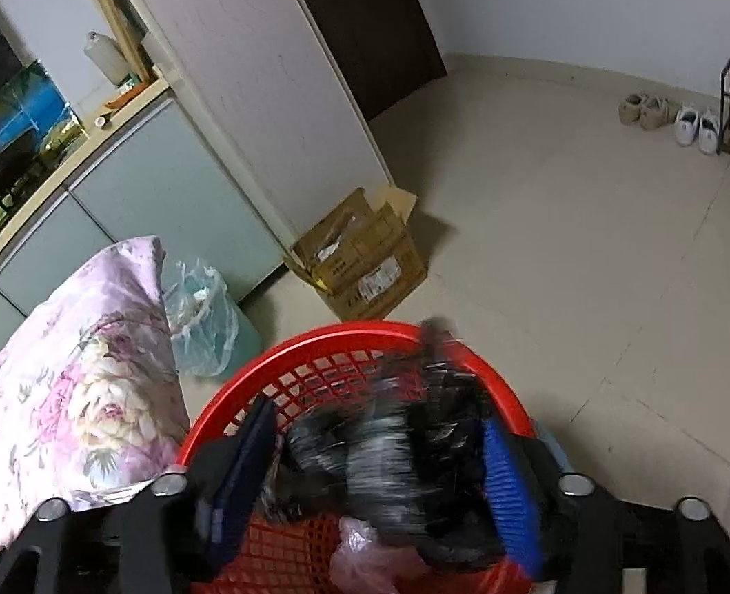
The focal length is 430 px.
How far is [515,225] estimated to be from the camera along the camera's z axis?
1162 millimetres

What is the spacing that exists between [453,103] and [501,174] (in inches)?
26.89

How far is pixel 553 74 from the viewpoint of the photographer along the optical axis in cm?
160.6

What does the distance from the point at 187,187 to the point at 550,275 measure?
3.324ft

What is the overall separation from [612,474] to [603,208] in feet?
2.46

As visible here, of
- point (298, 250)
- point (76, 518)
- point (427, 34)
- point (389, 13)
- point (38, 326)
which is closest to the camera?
point (76, 518)

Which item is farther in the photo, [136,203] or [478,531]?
[136,203]

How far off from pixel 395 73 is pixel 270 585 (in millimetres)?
2211

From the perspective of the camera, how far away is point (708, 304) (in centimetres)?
74.8

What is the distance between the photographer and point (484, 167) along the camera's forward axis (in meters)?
1.39

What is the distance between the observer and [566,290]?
0.95 meters

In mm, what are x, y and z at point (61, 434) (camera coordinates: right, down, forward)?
(-247, 110, 265)

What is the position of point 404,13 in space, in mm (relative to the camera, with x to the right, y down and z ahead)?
(193, -1449, 1814)

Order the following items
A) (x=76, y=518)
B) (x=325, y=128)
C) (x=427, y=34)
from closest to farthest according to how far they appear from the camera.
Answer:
1. (x=76, y=518)
2. (x=325, y=128)
3. (x=427, y=34)

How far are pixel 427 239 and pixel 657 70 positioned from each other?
1.17 m

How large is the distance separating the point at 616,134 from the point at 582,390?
987 millimetres

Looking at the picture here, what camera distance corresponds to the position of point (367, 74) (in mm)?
1902

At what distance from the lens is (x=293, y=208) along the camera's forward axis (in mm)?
1041

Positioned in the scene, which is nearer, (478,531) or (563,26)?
(478,531)

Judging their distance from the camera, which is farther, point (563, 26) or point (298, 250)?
point (563, 26)

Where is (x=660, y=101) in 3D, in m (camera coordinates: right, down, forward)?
(1.063, -0.710, 1.136)

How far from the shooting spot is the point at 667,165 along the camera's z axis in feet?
3.43

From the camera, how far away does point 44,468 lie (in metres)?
0.25
